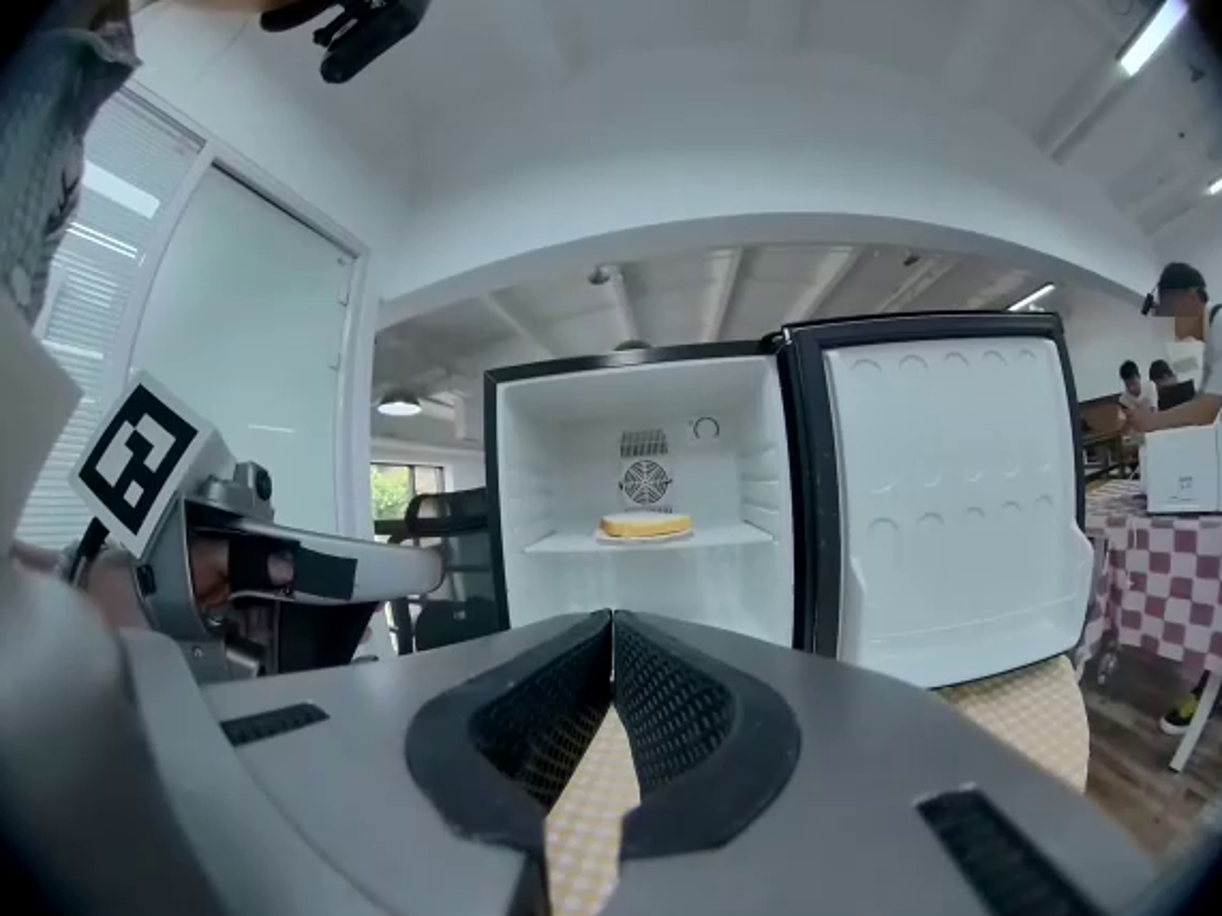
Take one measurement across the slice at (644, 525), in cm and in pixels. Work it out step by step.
Physical span: about 13.5 cm
Edge pixels: (600, 525), (692, 525)
Span in pixels = 692 - 600 = 92 px
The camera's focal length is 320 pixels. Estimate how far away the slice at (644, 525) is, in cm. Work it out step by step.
Distance = focal length * physical span / span in pixels = 320 * 13.5 / 92 = 47.0 cm
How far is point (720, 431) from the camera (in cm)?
58.4
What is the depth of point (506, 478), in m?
0.425
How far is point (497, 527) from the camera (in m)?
0.418
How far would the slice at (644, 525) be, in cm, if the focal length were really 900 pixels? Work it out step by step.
Distance = focal length * physical span / span in pixels = 900 * 13.5 / 92 = 132.1 cm
